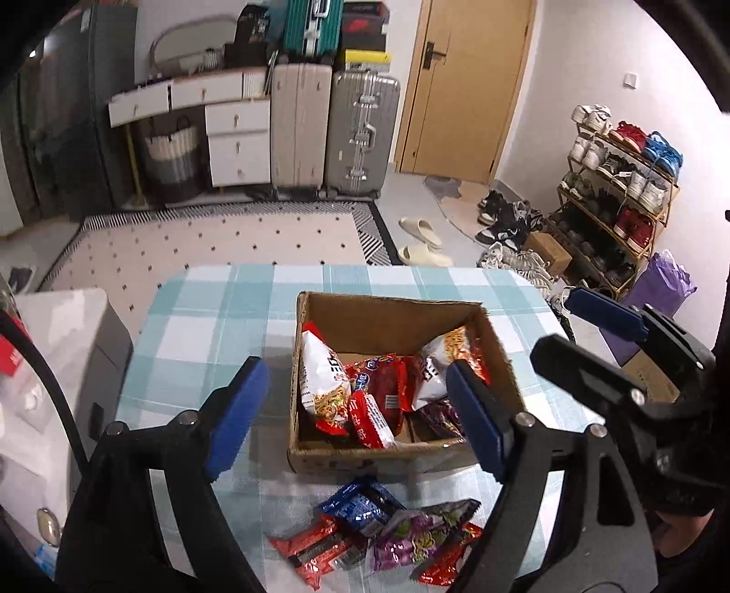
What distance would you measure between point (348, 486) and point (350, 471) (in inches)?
1.19

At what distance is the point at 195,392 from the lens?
0.876 feet

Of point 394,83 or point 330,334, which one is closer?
point 330,334

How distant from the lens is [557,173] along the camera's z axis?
1547 mm

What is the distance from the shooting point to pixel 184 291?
374 mm

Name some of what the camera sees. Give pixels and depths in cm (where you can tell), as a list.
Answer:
- shoe rack (621,183)
- teal checked tablecloth (201,329): 33.2 cm
- purple bag (662,288)
- cardboard box (315,459): 17.0 cm
- patterned rug (205,237): 119.9 cm
- red bag (381,379): 27.4 cm

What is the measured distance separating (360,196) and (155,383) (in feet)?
4.98

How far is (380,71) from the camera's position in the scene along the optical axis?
1.22 metres

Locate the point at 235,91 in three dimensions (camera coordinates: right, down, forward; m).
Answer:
(-0.604, -0.956, 1.038)

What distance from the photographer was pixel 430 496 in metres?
0.23

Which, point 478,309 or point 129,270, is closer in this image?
point 478,309

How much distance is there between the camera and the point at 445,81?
5.135ft

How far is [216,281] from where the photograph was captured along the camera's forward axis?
39.9 cm

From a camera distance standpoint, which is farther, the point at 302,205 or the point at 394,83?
the point at 302,205

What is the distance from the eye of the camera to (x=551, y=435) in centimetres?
6.1

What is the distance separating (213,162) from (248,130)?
270 mm

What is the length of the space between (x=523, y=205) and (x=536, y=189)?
0.31 metres

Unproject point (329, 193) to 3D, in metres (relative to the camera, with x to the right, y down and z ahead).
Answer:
(-0.167, -0.537, 1.557)
